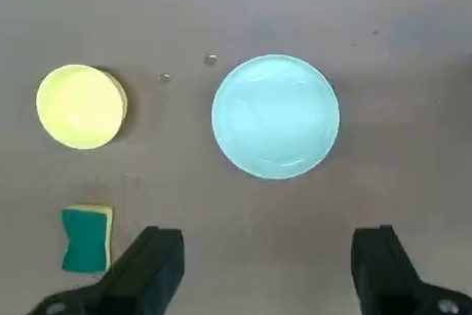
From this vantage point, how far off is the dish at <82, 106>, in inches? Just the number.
22.9
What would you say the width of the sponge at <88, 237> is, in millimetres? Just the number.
67
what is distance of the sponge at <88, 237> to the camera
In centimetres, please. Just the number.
61.6
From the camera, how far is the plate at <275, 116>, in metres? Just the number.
0.591
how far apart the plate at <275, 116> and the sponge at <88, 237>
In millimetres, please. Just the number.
351
